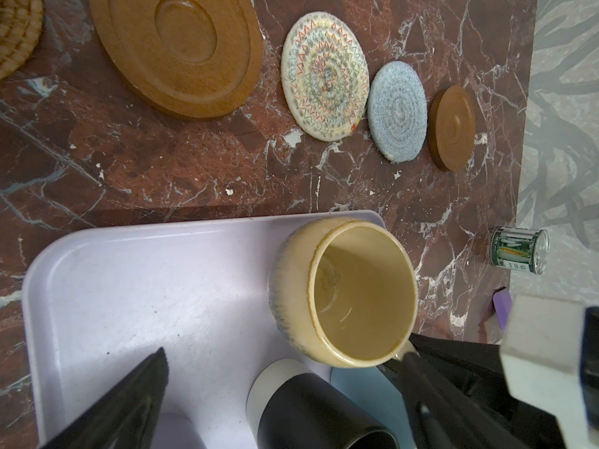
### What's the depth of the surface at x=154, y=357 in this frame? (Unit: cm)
It's about 9 cm away.

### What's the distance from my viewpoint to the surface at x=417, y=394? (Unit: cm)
Roughly 9 cm.

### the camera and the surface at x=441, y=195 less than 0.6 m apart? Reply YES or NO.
YES.

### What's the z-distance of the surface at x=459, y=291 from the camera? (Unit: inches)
It's roughly 18 in from the lens.

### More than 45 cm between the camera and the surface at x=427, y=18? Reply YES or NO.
NO.

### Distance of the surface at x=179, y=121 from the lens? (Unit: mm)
Approximately 176 mm.

